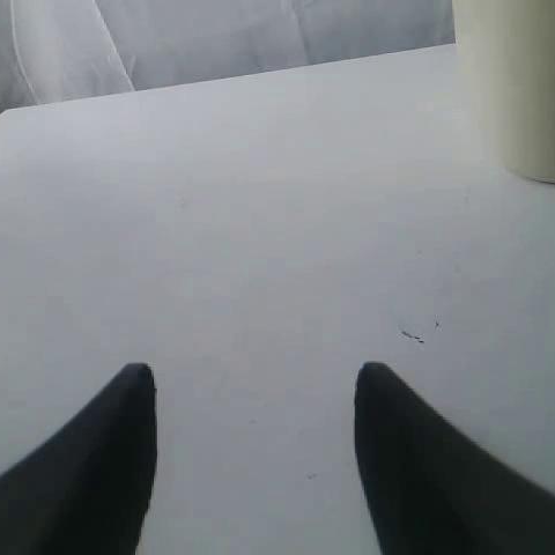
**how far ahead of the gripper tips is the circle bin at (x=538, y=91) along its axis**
271 millimeters

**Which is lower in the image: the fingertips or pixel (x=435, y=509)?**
pixel (x=435, y=509)

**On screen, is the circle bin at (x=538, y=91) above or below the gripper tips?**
above

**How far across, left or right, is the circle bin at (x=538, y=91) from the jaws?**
right by 180 millimeters

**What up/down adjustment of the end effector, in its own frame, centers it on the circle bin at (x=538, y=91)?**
up by 39 millimeters

